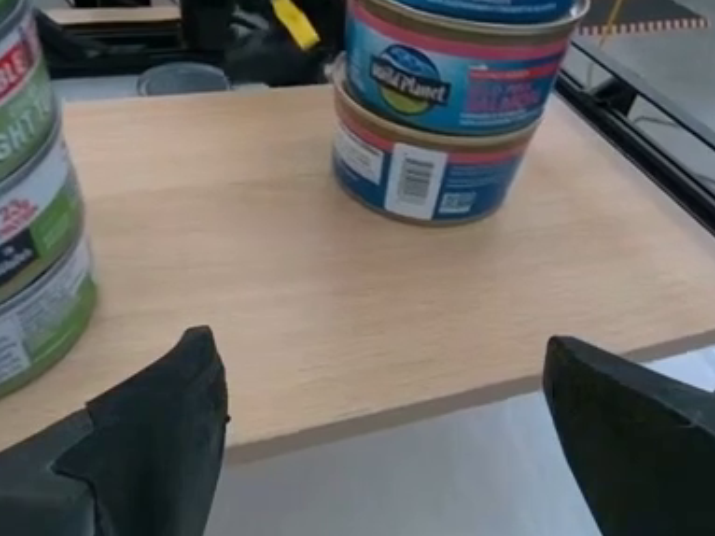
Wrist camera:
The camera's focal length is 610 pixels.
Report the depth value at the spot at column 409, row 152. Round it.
It's about 0.22 metres away.

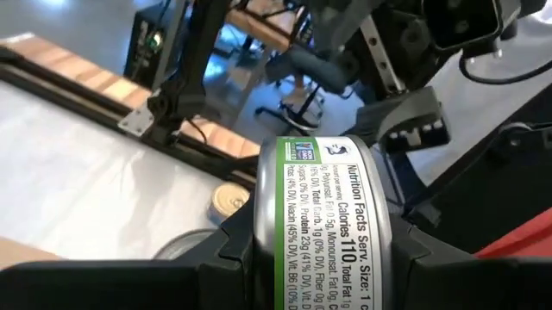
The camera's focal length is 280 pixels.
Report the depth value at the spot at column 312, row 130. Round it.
It's about 2.79 metres away.

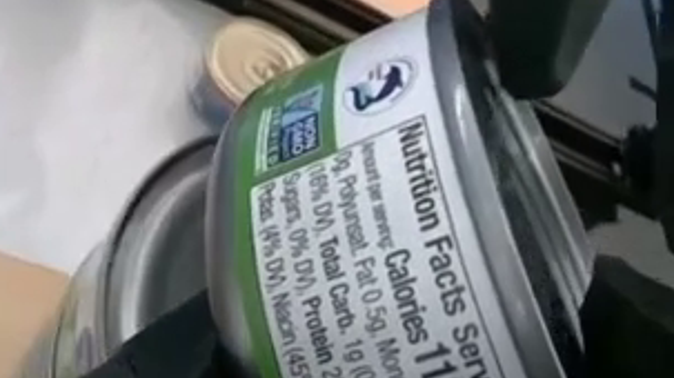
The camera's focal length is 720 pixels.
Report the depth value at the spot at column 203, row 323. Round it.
It's about 0.08 metres away.

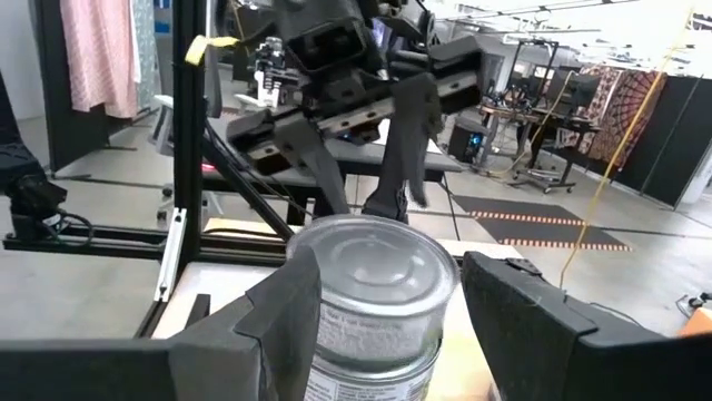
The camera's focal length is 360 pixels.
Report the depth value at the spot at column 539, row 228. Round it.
It's about 3.39 metres away.

